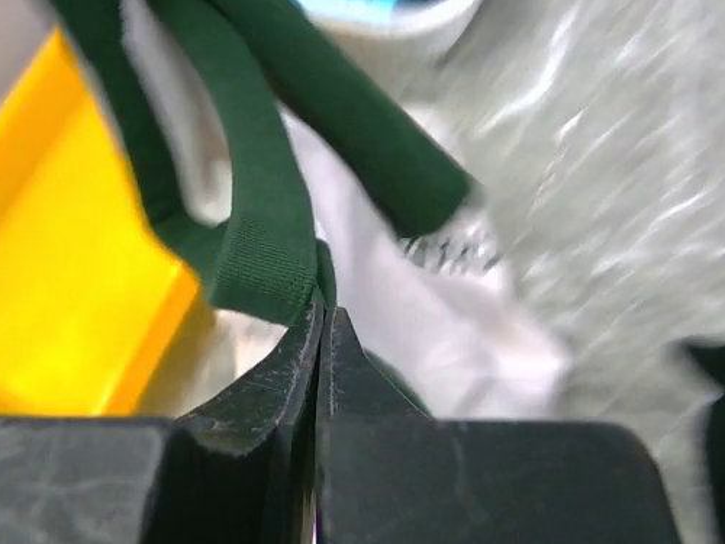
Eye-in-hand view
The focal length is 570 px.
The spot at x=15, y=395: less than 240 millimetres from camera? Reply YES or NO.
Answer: NO
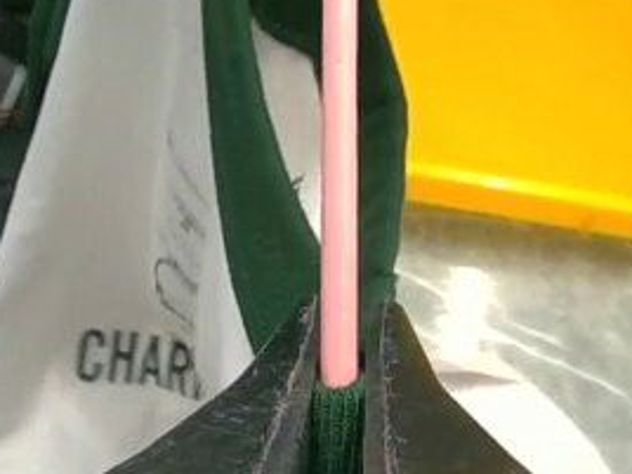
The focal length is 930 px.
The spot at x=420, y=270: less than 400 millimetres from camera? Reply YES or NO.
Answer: NO
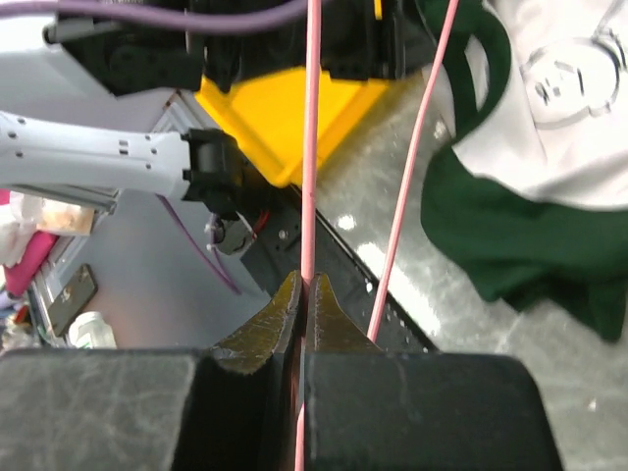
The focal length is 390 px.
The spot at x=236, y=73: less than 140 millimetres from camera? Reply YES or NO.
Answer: NO
